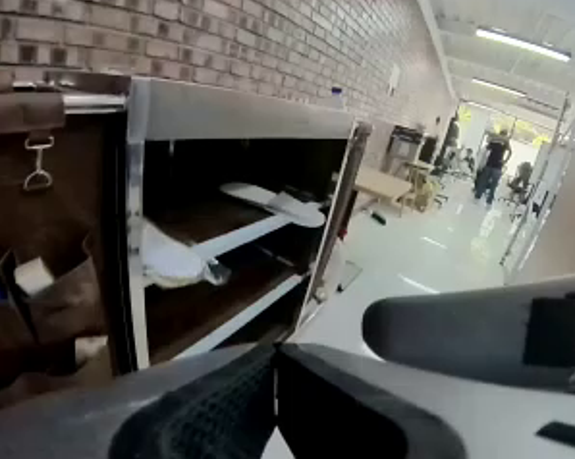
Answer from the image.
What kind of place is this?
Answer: A bright indoor room with brick walls
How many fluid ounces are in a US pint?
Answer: 16 fluid ounces
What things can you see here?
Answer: I can see a shelved cart, a brown bag with pockets, some pale items on the shelves, a wooden table, ceiling lights and people in the background.
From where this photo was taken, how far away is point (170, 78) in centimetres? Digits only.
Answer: 84.1
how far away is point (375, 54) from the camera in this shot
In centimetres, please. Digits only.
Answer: 211.3
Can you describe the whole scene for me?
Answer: A cart with open, dark shelves stands by a brick wall, with a few pale items on its shelves and a brown bag with pockets hanging at its left end. To the right, a bright room with a shiny white floor stretches back to people near large windows. Dark gripper parts fill the bottom of the view.
